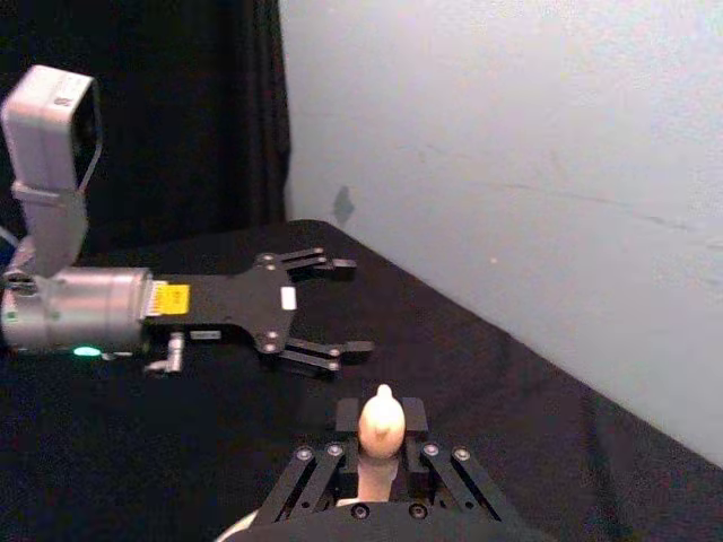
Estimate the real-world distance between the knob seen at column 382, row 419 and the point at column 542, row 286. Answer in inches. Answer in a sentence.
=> A straight line from the knob seen at column 382, row 419 to the point at column 542, row 286 would be 14.7 inches long.
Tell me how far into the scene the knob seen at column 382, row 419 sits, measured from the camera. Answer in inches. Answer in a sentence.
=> The distance between the lens and the knob seen at column 382, row 419 is 5.6 inches.
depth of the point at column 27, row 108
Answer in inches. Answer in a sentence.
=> In camera coordinates, the point at column 27, row 108 has a depth of 6.8 inches.
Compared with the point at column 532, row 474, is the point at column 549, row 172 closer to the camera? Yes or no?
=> No
